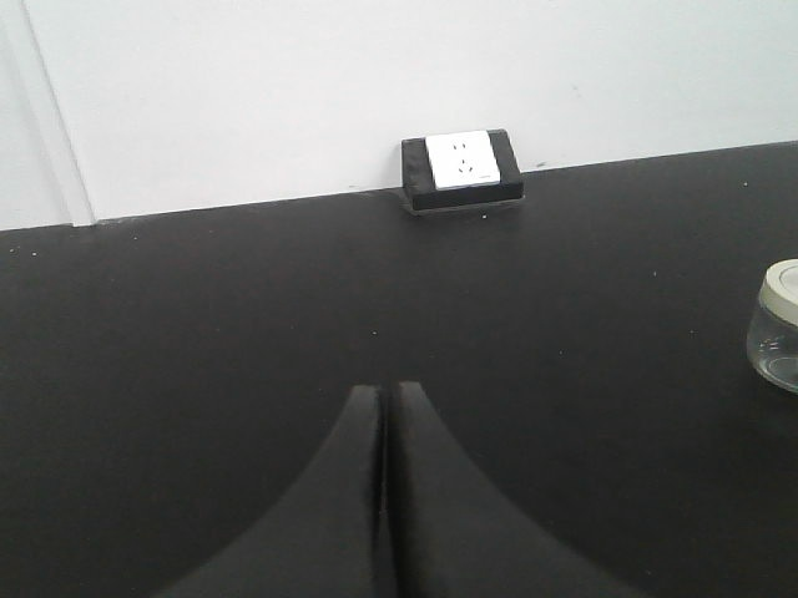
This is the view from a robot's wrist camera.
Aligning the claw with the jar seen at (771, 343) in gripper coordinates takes 28.6cm to the right and 14.4cm down.
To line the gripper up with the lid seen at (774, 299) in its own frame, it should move 27.9cm to the right and 10.8cm down.
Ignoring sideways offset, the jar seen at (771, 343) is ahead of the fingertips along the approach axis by 29.6cm.
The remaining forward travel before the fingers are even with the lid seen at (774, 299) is 29.4cm.
